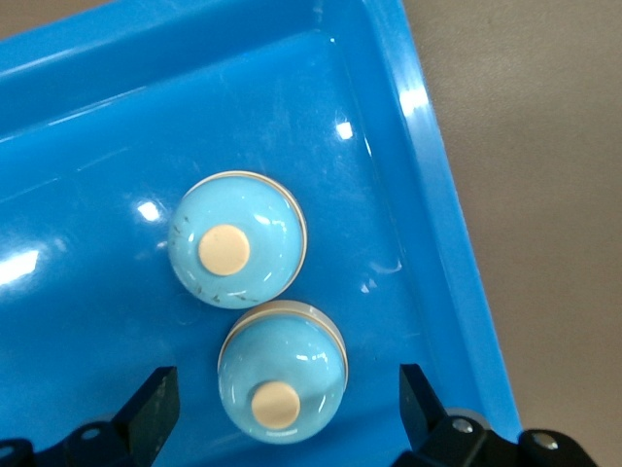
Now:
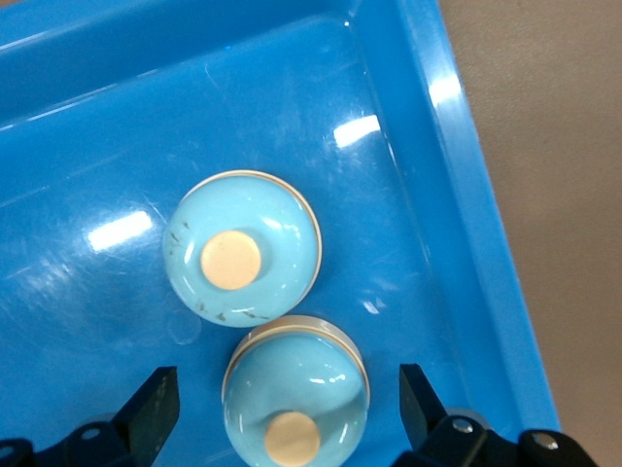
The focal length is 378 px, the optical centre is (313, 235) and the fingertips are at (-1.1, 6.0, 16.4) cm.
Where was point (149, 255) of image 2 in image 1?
[154, 244]
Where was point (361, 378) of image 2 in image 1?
[339, 357]
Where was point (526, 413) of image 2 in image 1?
[486, 395]
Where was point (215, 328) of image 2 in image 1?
[212, 310]
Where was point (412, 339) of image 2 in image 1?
[389, 324]
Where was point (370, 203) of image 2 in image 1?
[352, 201]
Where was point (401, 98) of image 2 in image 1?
[378, 108]
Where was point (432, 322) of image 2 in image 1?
[407, 310]
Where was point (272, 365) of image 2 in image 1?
[260, 342]
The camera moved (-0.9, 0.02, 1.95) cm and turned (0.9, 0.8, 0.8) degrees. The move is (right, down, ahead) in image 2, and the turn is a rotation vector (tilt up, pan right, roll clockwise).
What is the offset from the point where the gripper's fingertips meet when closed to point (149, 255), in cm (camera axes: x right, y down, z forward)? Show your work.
Match in image 1: (154, 244)
Lens distortion: small
Corrected for the turn = (154, 244) rotated by (-0.9, -0.8, -0.8) degrees = (148, 252)
Parallax in y = 252 - 255 = -3 px, too small to triangulate
Depth: about 16.7 cm
Right of the camera = (x - centre x) * depth / focal length = (149 - 313) * 16.7 / 378 = -7.2 cm
Down from the camera = (y - centre y) * depth / focal length = (255 - 235) * 16.7 / 378 = 0.9 cm
Offset = (right, down, depth) - fingertips = (-7.2, 0.9, 16.7) - (-1.1, 6.0, 16.4) = (-6.1, -5.1, 0.3) cm
Between the fingers? no
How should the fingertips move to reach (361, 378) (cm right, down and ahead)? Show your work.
Match in image 1: (339, 357)
Lens distortion: small
Corrected for the turn = (339, 357) rotated by (-0.9, -0.8, -0.8) degrees = (336, 363)
Parallax in x = 336 - 361 = -25 px
Pixels from centre = 336 - 313 = 23 px
Depth = (focal length * move right - pixels from centre * move ahead) / parallax = (378 * (-0.9) - 23 * 1.95) / (-25) = (-340.2 - 44.85) / (-25) = -385.05 / (-25) = 15.4 cm
Right of the camera = (x - centre x) * depth / focal length = (361 - 313) * 15.4 / 378 = 2.0 cm
Down from the camera = (y - centre y) * depth / focal length = (378 - 235) * 15.4 / 378 = 5.8 cm
Offset = (right, down, depth) - fingertips = (2.0, 5.8, 15.4) - (-1.1, 6.0, 16.4) = (3.1, -0.2, -1.0) cm
Between the fingers? maybe
